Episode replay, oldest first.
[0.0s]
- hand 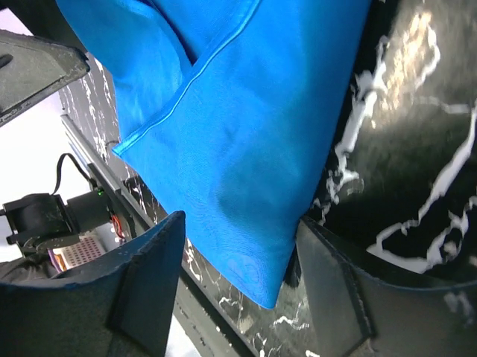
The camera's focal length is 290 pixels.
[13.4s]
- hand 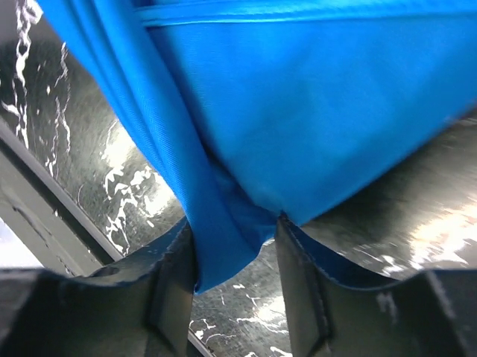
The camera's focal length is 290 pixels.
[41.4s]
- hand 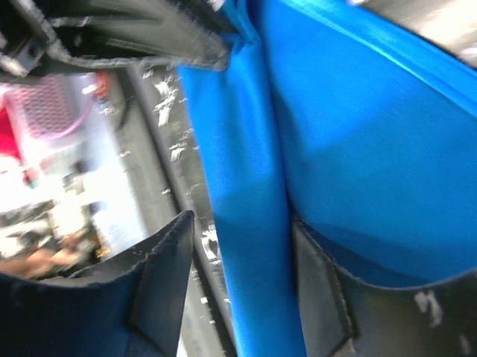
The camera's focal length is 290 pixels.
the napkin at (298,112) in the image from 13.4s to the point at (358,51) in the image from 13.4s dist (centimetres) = 3.1
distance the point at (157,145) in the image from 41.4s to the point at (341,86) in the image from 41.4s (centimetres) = 21.6
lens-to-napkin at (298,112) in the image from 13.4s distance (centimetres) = 12.1
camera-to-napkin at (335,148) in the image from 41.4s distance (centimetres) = 11.7
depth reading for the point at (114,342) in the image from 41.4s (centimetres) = 6.5
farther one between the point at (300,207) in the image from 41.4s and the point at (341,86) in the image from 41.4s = point at (300,207) in the image from 41.4s
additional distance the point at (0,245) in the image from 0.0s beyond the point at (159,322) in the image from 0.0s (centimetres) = 29.1
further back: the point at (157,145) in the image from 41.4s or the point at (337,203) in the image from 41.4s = point at (157,145) in the image from 41.4s
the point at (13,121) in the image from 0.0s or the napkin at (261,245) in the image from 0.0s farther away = point at (13,121) in the image from 0.0s
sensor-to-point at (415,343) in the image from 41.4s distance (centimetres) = 4.6
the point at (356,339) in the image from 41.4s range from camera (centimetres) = 6.4
